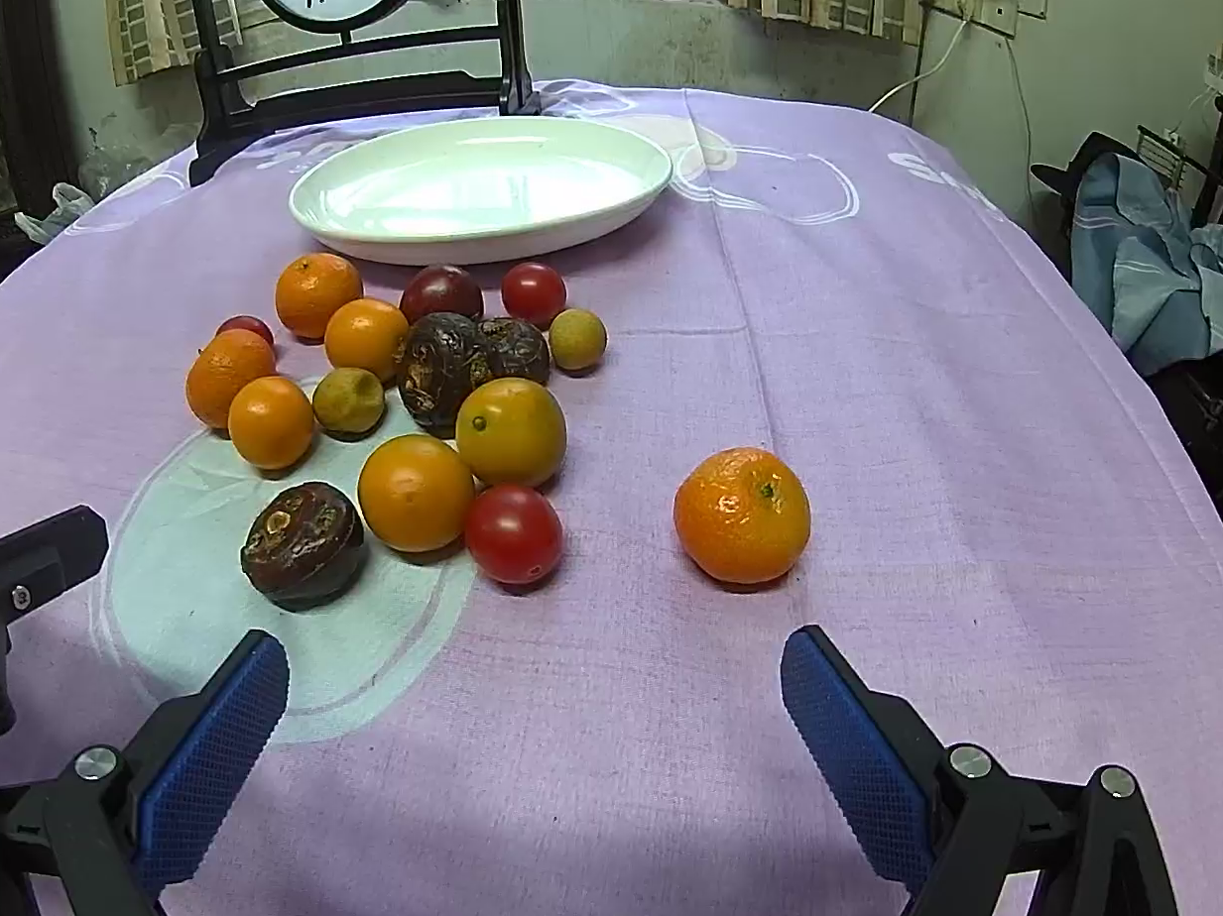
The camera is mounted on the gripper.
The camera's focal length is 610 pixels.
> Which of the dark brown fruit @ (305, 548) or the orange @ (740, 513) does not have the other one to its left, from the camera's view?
the dark brown fruit
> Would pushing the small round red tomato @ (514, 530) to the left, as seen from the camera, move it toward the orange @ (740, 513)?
no
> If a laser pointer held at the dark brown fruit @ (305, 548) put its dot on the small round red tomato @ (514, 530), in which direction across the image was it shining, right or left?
right
